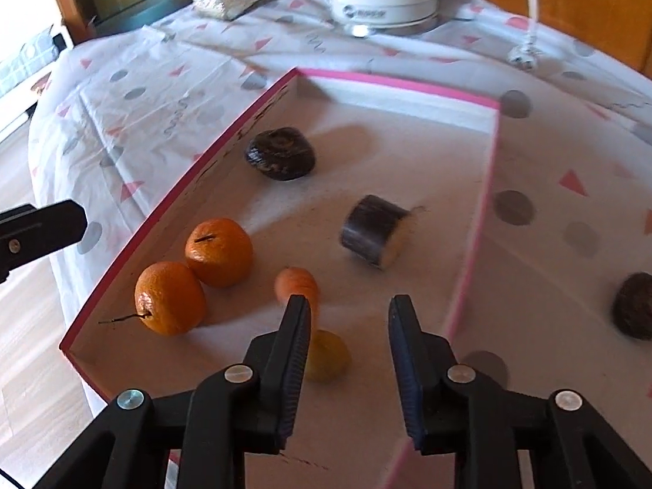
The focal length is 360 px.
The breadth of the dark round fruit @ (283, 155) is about 45 millimeters.
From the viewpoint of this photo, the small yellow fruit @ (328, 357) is 154 millimeters away.
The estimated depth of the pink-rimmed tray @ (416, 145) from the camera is 271 millimeters.
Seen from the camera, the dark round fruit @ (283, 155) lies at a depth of 235 millimeters.
